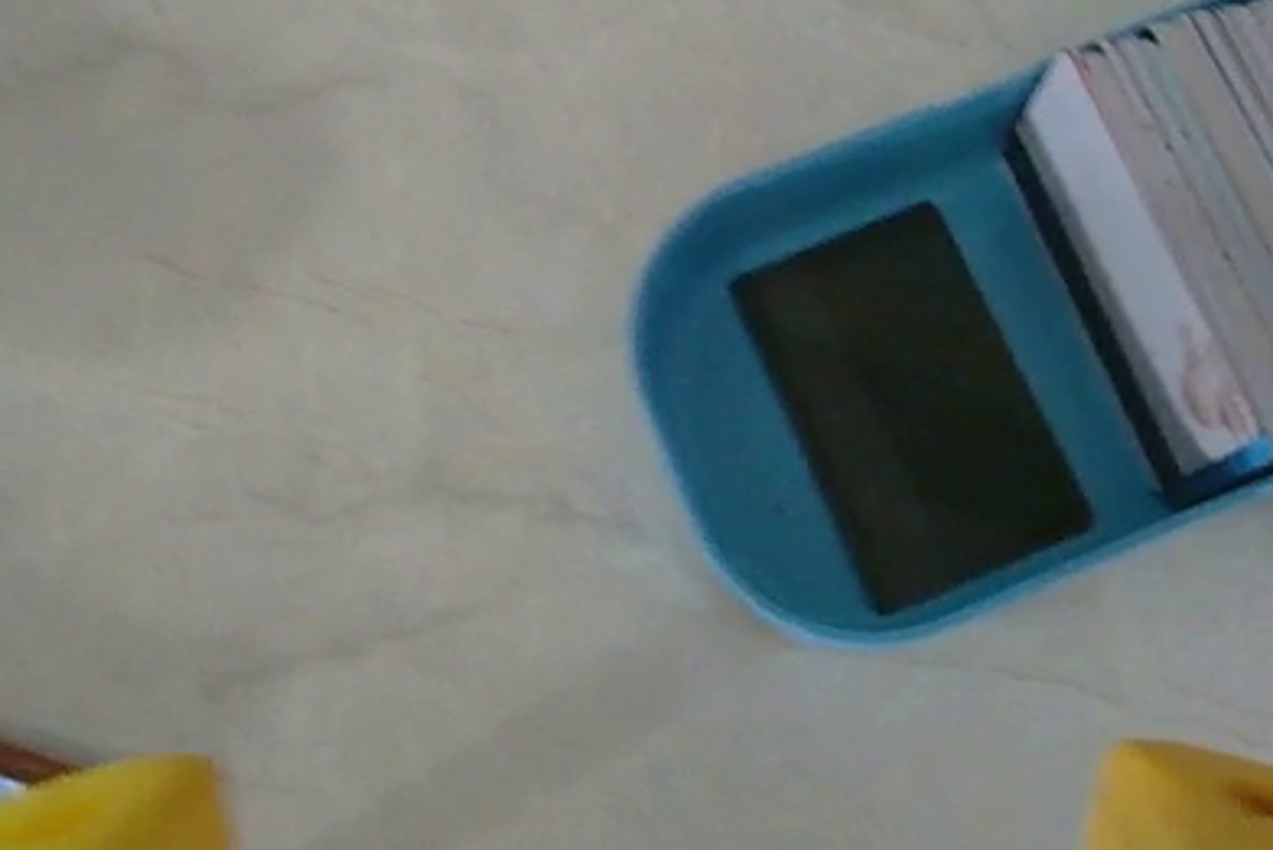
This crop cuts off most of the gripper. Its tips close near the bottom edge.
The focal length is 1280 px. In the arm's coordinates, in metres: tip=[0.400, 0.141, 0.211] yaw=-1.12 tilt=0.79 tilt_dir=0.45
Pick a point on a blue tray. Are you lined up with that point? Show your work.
Blue tray: pixel (750, 490)
Spot straight below the gripper: (657, 793)
Error right in the image ≈ 0.022 m
Error up in the image ≈ 0.065 m
Image right, in the arm's axes = (cos(yaw), sin(yaw)) = (cos(-1.12), sin(-1.12)) = (0.436, -0.900)
Image up, in the arm's axes = (-sin(yaw), cos(yaw)) = (0.900, 0.436)
Move = error right * image right + error up * image up = 0.022 * (0.436, -0.900) + 0.065 * (0.900, 0.436) = (0.068, 0.009) m
Goal = tip + move = (0.400, 0.141) + (0.068, 0.009) = (0.468, 0.150) m
Length of the move = sqrt(0.068^2 + 0.009^2) = 0.069 m
Lined up (within 0.02 m)? 0.069 >= 0.02, so no
